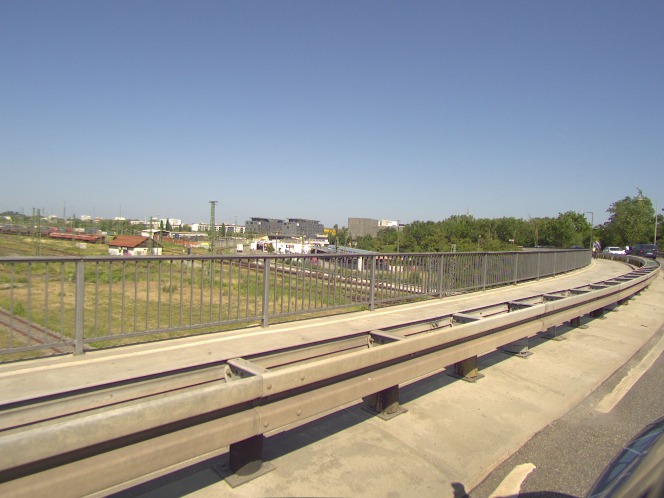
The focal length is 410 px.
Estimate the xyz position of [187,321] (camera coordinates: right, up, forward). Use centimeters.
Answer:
(-1518, -725, 4238)

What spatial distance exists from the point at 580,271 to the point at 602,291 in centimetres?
1490

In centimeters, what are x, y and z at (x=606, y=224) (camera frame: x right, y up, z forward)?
(5117, 450, 8059)

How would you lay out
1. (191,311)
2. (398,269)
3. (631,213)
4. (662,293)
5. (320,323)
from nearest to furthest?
1. (398,269)
2. (662,293)
3. (320,323)
4. (191,311)
5. (631,213)

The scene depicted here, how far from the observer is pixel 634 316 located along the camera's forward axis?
8325 mm

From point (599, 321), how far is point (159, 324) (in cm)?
3914

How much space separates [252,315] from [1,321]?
82.5 ft

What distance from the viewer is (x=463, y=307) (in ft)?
27.0

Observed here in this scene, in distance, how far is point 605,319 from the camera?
7806mm

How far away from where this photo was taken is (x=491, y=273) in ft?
36.7

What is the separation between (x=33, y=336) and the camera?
3462cm

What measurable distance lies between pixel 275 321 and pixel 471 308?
37311mm

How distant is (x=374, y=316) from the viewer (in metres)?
49.9

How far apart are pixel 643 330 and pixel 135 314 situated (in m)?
45.5

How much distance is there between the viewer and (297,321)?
44.4 m

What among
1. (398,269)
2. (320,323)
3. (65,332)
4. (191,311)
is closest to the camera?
(398,269)

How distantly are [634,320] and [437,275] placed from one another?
11.5 ft

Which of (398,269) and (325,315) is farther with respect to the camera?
(325,315)

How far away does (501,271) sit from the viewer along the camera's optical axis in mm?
11642

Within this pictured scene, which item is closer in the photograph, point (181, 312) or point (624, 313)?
point (624, 313)

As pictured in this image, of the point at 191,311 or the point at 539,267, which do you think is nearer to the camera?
the point at 539,267

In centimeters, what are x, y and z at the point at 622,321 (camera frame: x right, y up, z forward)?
(520, -125, 777)

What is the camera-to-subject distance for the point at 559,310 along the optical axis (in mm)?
5398
